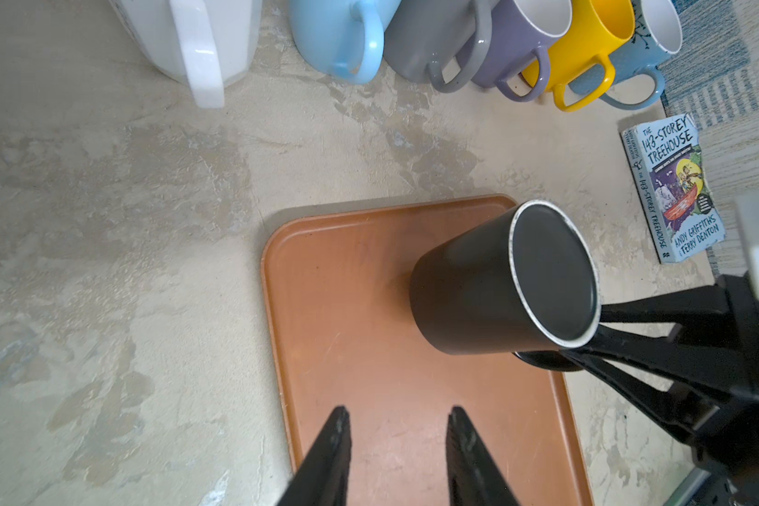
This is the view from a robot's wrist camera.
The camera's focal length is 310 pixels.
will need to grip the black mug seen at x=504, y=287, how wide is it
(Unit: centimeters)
7.6 cm or so.

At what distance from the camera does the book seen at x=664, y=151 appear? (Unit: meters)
0.469 m or so.

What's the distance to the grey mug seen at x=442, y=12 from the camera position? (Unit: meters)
Roughly 0.243 m from the viewpoint.

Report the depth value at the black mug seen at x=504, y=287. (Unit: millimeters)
The black mug seen at x=504, y=287 sits about 163 mm away.

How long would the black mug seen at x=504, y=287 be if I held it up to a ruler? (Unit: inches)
It's 4.9 in long.

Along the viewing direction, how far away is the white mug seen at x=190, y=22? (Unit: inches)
It's about 5.7 in away.

